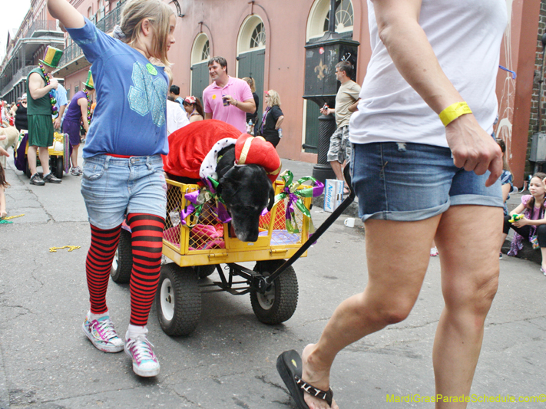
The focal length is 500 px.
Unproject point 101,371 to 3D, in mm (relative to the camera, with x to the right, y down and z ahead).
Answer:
(-814, 792, 2347)

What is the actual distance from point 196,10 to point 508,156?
1295cm

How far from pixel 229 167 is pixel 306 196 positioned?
48 centimetres

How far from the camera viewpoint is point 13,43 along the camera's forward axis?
238 ft

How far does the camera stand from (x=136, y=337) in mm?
2376

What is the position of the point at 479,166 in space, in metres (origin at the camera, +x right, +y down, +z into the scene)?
(0.56, -0.10, 1.36)

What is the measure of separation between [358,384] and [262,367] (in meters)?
0.47

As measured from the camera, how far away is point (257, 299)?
3.08 meters

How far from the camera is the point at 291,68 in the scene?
11.9m

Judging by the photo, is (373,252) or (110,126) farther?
(110,126)

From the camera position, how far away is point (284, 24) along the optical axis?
12.2 meters

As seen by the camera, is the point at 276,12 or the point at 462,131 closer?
the point at 462,131

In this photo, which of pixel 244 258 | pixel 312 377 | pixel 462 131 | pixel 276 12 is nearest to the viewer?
pixel 462 131

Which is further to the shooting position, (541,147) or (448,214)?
(541,147)

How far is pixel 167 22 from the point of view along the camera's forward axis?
2.46 meters

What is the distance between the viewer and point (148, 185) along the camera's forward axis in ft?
7.90

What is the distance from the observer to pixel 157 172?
2.46m

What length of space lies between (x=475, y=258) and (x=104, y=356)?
1.85 meters

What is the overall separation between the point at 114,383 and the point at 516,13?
7.43 m

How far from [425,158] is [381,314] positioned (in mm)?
544

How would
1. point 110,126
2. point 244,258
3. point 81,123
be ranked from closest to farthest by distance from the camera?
1. point 110,126
2. point 244,258
3. point 81,123

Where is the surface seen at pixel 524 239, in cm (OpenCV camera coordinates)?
(252, 35, 499)

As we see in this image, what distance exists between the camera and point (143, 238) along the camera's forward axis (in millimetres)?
2310
